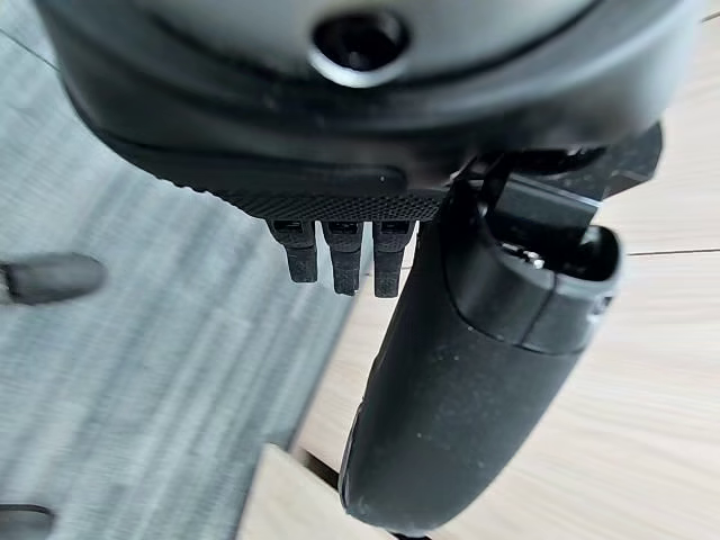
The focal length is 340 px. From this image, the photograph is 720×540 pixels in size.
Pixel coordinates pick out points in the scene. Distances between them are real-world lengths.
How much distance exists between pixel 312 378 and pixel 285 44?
782 millimetres

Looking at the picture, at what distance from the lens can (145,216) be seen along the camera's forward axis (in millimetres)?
557

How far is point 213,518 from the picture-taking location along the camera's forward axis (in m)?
0.65

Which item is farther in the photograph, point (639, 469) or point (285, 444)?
point (285, 444)

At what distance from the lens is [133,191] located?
0.55m

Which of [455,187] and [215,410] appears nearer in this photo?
[455,187]

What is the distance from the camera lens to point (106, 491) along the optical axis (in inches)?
21.23

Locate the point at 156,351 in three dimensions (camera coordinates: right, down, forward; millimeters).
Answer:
(-369, 113, 576)

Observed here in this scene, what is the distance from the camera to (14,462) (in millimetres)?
466

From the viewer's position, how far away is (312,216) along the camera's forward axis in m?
0.10

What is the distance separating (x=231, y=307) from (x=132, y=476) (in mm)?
313

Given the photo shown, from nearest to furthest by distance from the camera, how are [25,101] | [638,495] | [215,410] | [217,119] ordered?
[217,119] < [638,495] < [25,101] < [215,410]

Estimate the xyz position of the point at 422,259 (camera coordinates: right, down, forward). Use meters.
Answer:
(0.009, -0.005, 0.062)

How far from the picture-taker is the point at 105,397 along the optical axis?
1.751 feet

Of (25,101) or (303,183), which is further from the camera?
(25,101)

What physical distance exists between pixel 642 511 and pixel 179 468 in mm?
678

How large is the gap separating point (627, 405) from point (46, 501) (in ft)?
2.58

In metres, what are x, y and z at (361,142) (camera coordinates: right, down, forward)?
(-0.002, -0.022, 0.052)

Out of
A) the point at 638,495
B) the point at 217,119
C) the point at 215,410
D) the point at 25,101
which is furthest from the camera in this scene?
the point at 215,410

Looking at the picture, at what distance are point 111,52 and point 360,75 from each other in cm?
3.2

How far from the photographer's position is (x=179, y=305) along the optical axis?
0.59 m

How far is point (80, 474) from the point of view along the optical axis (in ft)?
1.70

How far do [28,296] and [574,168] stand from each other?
662 millimetres
